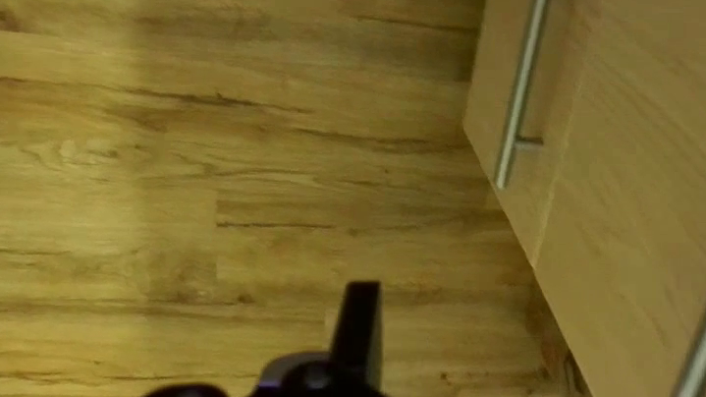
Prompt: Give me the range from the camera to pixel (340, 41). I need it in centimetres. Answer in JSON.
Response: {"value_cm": 86.7}

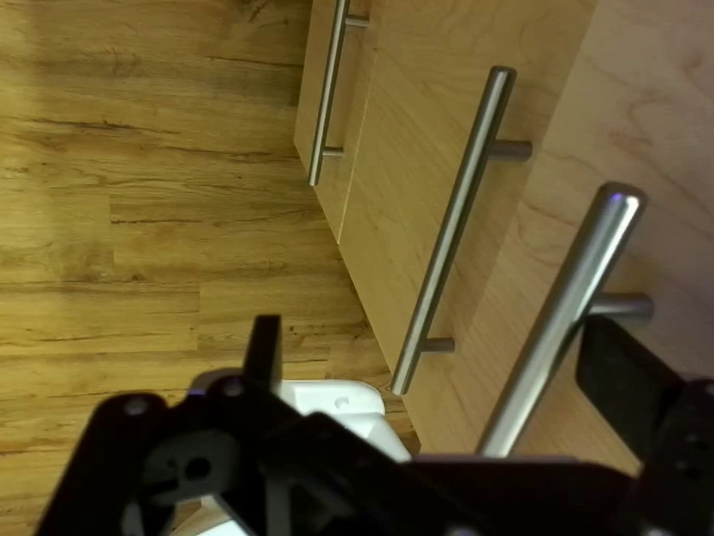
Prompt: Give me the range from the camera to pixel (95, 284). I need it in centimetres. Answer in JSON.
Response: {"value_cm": 97.4}

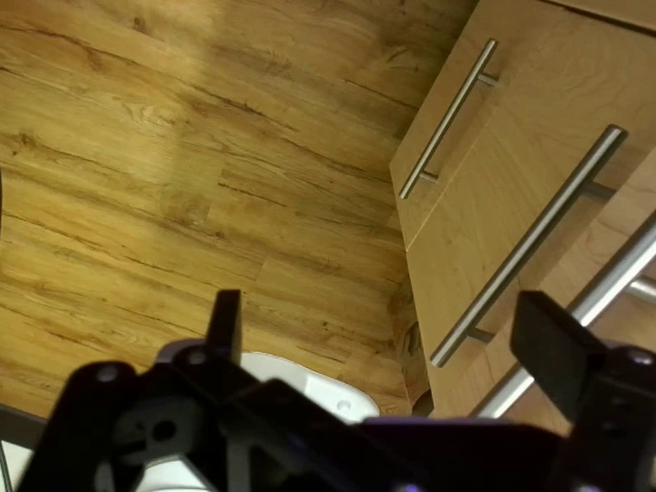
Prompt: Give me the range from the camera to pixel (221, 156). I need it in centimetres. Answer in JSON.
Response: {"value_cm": 99.7}

